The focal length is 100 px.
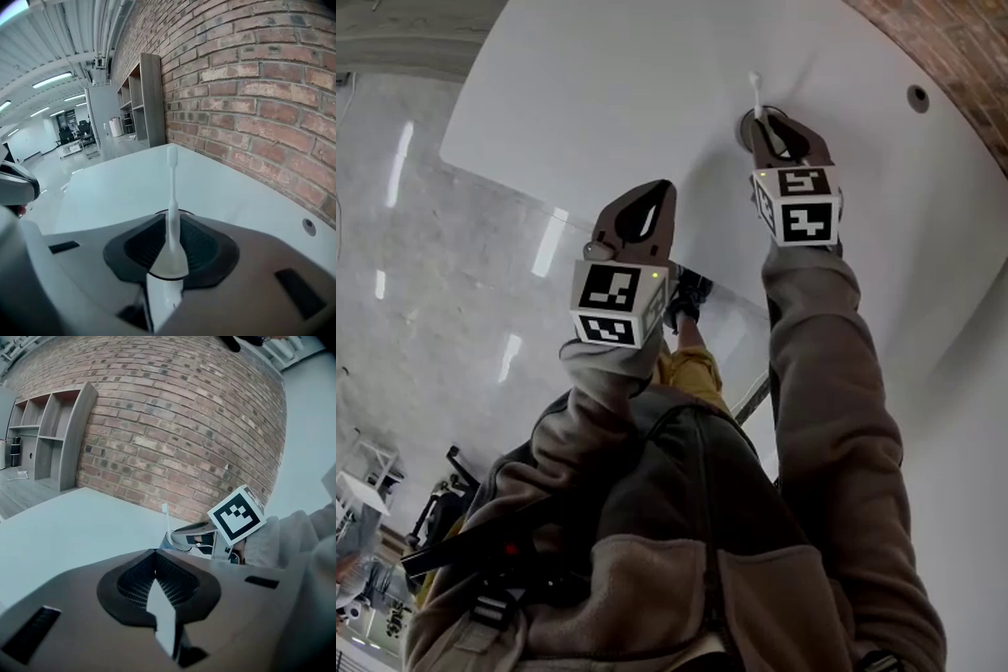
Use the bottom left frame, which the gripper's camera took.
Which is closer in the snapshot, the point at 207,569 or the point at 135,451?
the point at 207,569

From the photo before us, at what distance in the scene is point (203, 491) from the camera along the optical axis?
581mm

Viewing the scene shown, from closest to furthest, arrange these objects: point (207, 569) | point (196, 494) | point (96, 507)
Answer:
1. point (207, 569)
2. point (96, 507)
3. point (196, 494)

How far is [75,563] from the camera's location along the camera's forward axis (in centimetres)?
16.1

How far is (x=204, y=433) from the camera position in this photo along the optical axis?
0.47 meters

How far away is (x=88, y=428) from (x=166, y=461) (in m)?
0.49

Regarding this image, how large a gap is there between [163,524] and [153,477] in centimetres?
25.0

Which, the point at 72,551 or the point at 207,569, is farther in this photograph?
the point at 72,551

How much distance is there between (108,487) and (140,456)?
0.25 metres

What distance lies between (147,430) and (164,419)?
0.10 metres

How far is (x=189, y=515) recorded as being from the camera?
62.8cm

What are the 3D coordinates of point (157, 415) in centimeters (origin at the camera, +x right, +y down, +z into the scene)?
(-4.3, -44.5, 41.1)

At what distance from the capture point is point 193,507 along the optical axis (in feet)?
2.01

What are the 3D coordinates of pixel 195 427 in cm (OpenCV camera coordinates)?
(15.5, -39.4, 45.3)

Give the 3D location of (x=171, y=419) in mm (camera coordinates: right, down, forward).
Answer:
(27, -429, 425)

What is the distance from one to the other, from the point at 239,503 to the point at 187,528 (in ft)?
0.42

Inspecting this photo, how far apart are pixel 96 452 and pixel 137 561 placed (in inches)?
23.94

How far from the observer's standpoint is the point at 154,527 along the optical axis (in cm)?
44.6

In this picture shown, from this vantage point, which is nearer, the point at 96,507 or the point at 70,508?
the point at 70,508

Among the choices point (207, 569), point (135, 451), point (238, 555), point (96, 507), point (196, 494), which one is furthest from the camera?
point (196, 494)

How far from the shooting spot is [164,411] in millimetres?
406

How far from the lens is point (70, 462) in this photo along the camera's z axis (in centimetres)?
37.1

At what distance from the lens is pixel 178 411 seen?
0.41m
